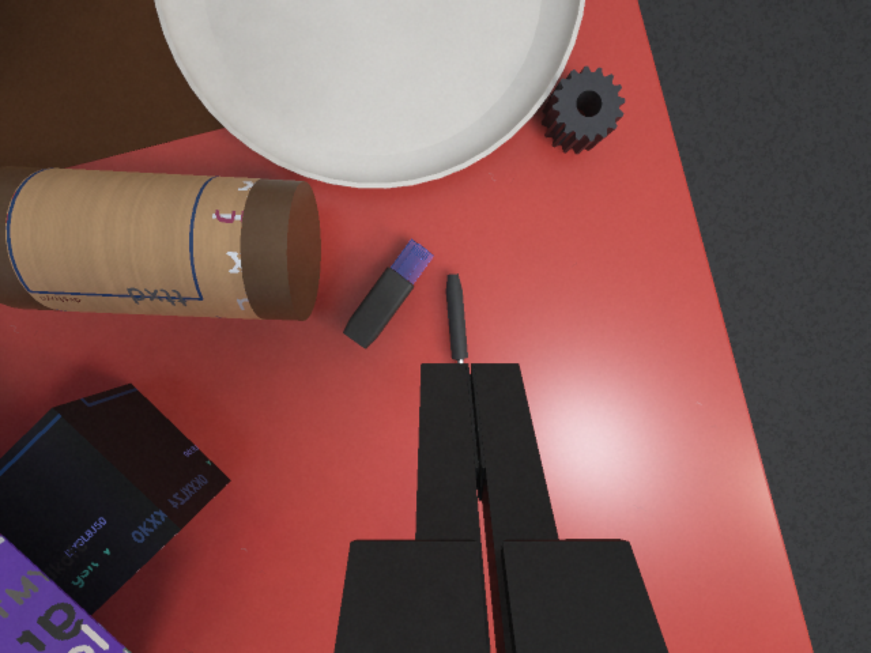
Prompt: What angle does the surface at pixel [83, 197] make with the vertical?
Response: 60 deg

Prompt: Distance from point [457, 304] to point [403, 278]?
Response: 2.6 centimetres

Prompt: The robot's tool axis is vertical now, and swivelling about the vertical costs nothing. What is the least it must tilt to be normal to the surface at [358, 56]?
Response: 0 deg

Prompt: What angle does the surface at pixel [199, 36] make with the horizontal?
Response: 20 deg

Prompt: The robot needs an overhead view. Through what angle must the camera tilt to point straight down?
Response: 4 deg

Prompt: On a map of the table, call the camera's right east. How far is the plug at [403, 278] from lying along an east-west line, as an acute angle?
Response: 54 deg

